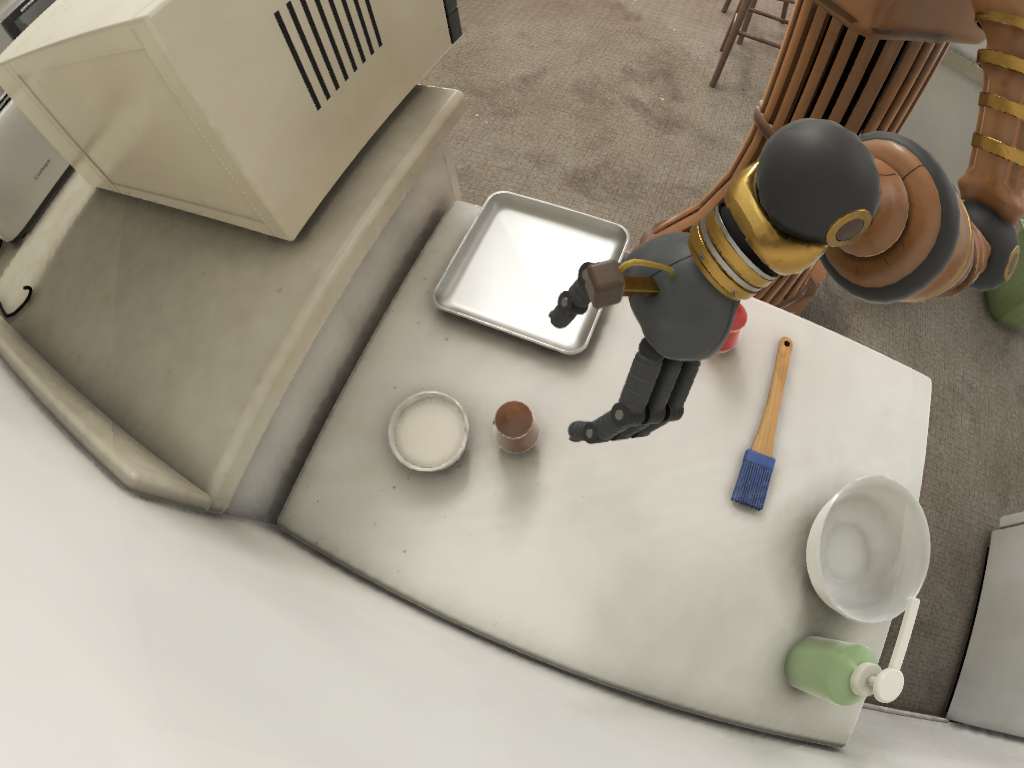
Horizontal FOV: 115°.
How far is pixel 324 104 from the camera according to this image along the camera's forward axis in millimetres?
420

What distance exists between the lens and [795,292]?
1.117 metres

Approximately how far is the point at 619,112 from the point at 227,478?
1890 millimetres

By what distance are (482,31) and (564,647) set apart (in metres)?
2.528

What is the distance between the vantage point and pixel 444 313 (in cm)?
59.3

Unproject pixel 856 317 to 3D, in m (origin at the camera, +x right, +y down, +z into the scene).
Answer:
(1.118, -0.216, 1.385)

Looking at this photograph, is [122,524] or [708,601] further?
[708,601]

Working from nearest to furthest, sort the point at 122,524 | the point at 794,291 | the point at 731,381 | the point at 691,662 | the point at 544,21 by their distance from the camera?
1. the point at 122,524
2. the point at 691,662
3. the point at 731,381
4. the point at 794,291
5. the point at 544,21

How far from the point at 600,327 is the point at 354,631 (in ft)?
1.343

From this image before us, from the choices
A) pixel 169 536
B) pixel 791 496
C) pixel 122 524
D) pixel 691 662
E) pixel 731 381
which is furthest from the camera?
pixel 731 381

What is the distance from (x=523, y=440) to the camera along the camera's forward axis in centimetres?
48.9

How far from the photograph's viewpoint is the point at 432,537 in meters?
0.502

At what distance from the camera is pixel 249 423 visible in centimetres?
42.3

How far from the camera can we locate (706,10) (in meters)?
2.061

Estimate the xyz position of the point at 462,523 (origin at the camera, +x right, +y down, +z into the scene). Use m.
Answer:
(-0.051, 0.142, 0.506)

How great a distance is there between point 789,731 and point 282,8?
0.836 m

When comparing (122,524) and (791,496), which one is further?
(791,496)

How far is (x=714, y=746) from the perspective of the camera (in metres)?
0.321

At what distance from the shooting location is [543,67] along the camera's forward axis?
1896 mm

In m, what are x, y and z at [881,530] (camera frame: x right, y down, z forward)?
(0.407, 0.161, 0.443)

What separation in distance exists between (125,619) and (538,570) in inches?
15.55

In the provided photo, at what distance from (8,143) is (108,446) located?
67.9 cm
